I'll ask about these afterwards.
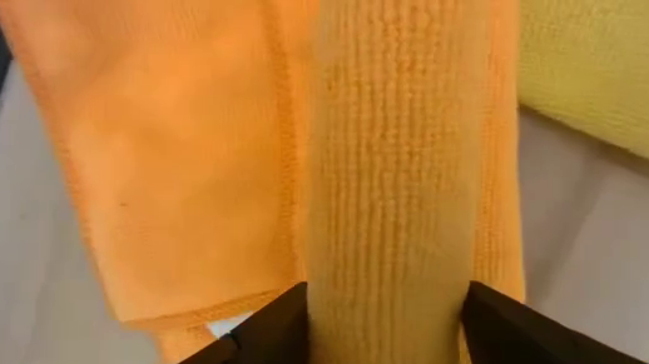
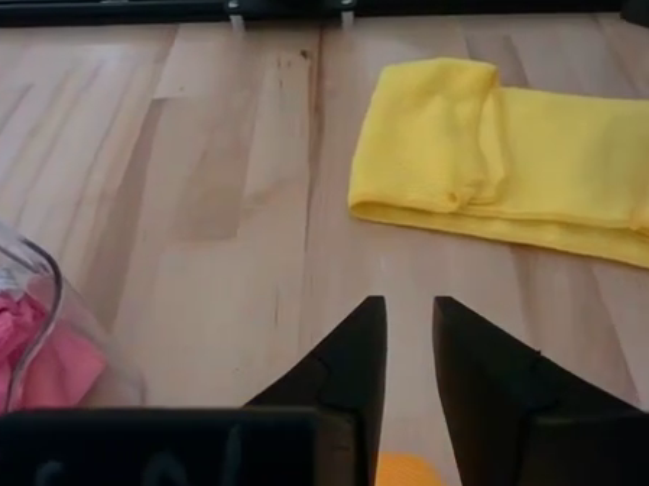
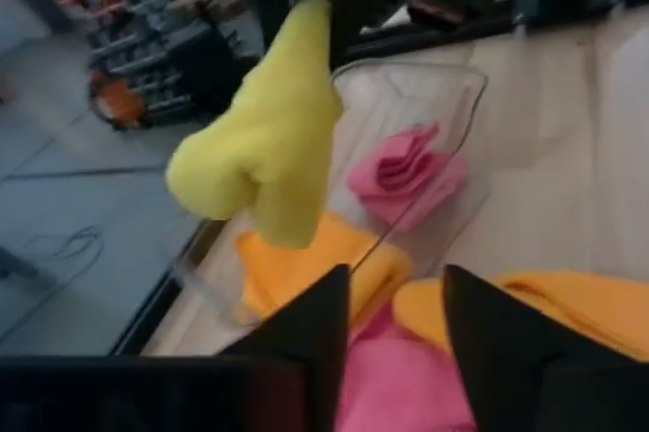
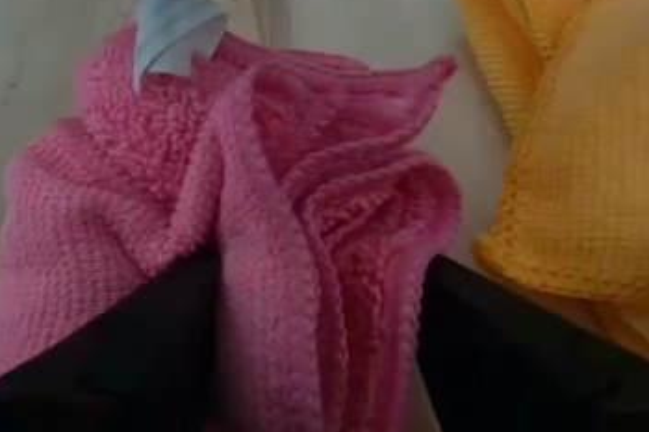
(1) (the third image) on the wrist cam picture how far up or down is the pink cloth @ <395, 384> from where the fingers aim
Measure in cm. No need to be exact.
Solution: 11 centimeters down.
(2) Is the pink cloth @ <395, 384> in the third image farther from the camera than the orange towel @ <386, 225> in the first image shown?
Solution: Yes.
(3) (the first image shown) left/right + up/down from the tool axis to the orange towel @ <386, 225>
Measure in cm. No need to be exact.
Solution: 0 centimeters left, 3 centimeters up.
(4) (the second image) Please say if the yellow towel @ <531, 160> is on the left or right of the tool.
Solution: Right.
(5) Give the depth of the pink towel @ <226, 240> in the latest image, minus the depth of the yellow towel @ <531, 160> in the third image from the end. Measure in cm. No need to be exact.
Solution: -24 centimeters.
